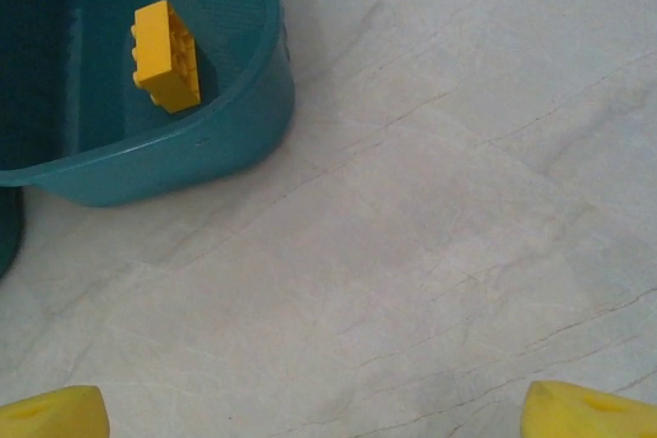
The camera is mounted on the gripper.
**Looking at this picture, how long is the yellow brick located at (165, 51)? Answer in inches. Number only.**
2.2

